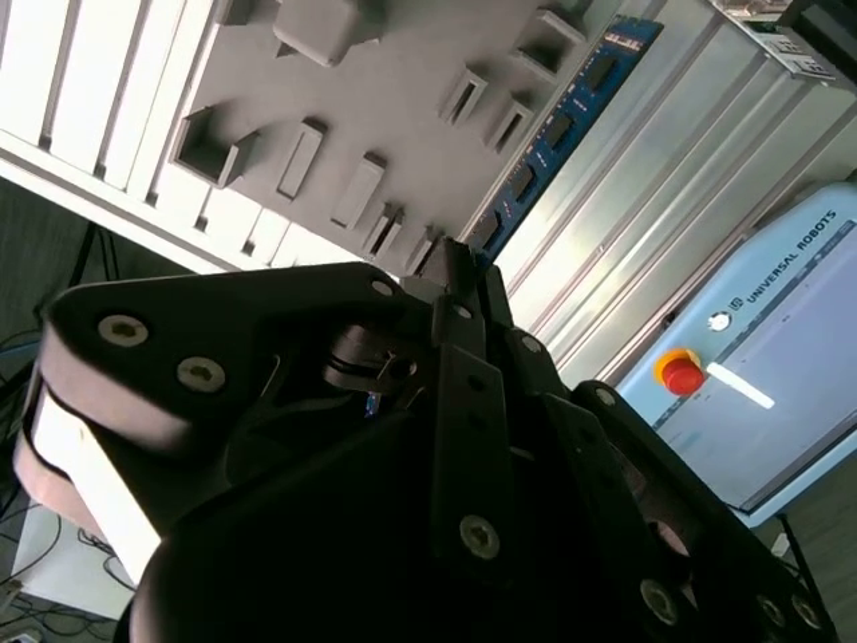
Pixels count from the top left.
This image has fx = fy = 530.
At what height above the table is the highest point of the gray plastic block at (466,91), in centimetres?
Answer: 3.0
